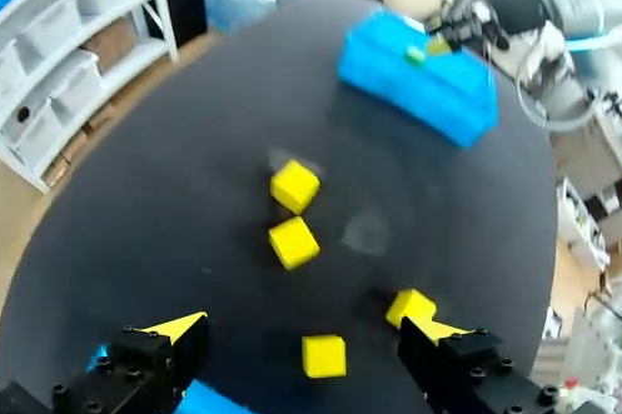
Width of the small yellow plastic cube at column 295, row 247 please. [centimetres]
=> Something like 3.3 cm.
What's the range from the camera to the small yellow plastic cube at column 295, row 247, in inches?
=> Somewhere near 8.5 in.
